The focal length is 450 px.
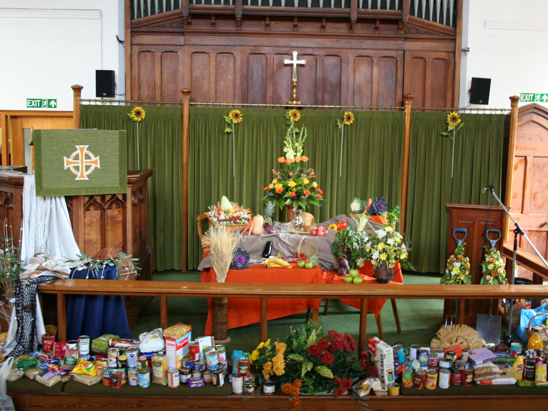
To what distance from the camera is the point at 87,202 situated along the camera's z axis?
3944 mm

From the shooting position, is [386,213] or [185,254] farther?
[185,254]

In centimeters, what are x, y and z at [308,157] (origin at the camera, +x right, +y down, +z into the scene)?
(50, -68, 643)

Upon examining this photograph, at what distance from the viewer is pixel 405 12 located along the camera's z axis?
6679 millimetres

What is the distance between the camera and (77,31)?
6752 mm

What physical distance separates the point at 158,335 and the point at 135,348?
148mm

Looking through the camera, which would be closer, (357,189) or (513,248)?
(513,248)

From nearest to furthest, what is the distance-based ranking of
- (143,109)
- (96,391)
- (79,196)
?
(96,391)
(79,196)
(143,109)

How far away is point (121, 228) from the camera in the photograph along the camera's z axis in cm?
421

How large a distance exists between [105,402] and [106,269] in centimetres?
104

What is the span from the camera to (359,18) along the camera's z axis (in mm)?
6789

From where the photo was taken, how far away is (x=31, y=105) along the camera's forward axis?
6772 millimetres

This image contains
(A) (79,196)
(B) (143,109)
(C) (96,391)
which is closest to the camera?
(C) (96,391)

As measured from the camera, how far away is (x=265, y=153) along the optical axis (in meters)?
6.44

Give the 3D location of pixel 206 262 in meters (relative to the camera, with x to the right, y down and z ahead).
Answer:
(-0.60, 0.51, 4.04)

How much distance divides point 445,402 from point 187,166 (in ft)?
15.4

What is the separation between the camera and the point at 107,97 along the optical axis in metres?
6.75

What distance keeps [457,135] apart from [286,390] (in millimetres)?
4950

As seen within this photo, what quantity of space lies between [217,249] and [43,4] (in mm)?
5349

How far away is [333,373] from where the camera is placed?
2631 millimetres

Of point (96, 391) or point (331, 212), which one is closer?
point (96, 391)

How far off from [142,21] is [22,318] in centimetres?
530

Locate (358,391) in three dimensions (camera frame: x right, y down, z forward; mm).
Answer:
(478, 1045, 2536)
